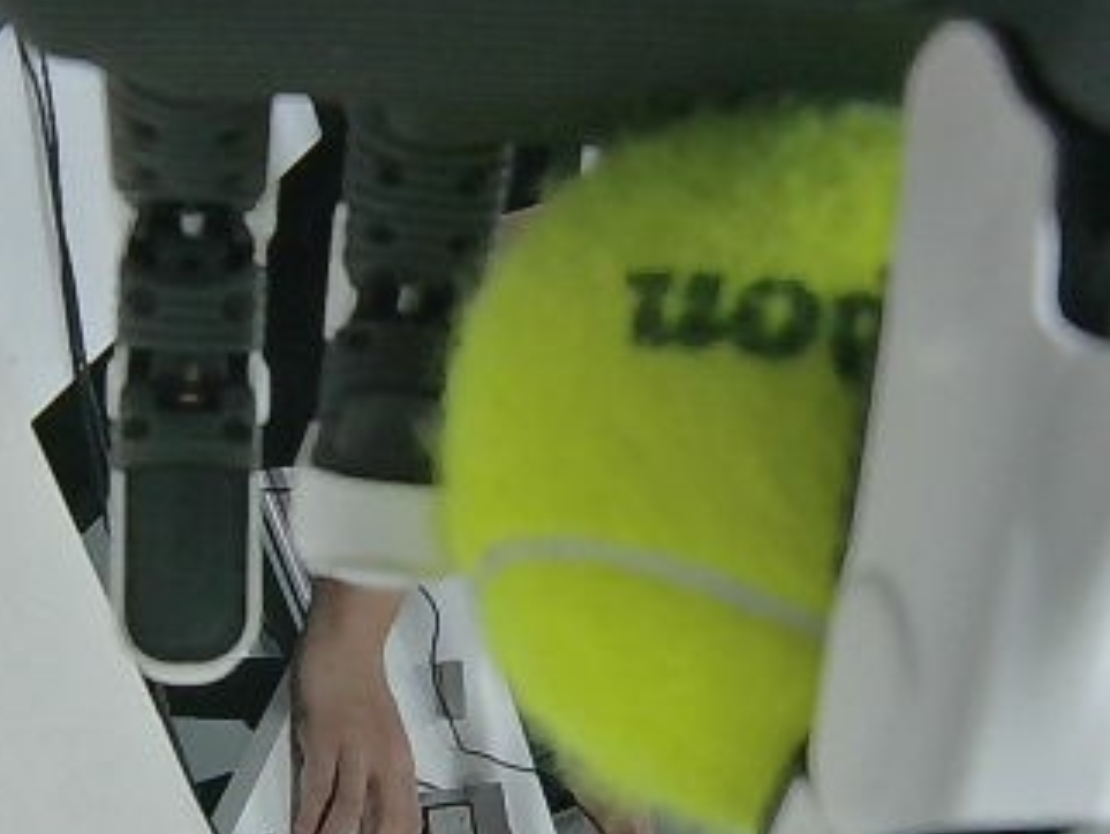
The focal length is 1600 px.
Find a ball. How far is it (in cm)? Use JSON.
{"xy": [700, 455], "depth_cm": 10.1}
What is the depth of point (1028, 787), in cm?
8.8
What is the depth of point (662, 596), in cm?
10.4
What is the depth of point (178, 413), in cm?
18.4
